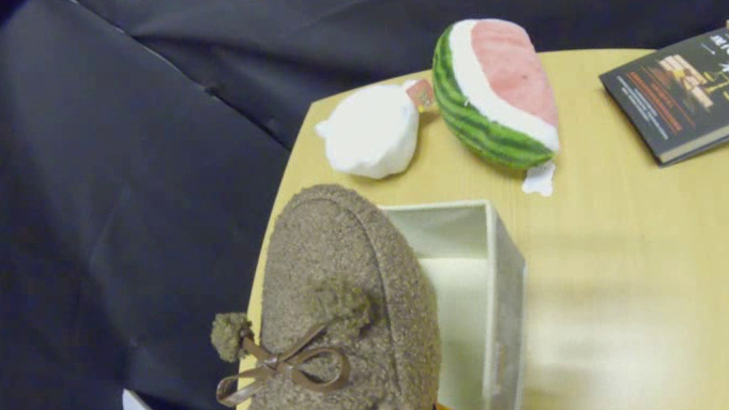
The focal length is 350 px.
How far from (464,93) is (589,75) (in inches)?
10.67

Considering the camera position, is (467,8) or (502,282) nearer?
(502,282)

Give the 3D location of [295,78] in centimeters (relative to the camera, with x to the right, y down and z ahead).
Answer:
(-19.0, -37.9, 83.2)

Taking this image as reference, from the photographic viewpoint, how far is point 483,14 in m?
0.563

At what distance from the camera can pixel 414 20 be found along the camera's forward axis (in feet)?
2.035

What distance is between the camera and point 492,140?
37.6 cm

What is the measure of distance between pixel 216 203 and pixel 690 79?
1114 millimetres

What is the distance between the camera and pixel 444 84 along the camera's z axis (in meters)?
0.406

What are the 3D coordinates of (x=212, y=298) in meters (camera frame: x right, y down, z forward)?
(-0.486, 0.304, 0.964)

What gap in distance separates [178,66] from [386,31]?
58.4 centimetres

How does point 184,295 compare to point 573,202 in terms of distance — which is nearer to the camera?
point 573,202

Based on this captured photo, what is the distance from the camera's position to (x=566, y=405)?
0.250 metres

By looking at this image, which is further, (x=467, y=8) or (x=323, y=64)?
(x=323, y=64)

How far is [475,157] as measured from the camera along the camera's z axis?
1.578ft

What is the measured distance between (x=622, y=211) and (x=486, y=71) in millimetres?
254

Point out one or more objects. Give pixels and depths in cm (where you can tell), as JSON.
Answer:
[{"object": "open white storage box", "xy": [502, 294]}, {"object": "wooden table", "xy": [700, 294], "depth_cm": 22.0}]

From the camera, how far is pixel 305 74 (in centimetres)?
81.7

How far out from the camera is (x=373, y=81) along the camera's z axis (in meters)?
0.808
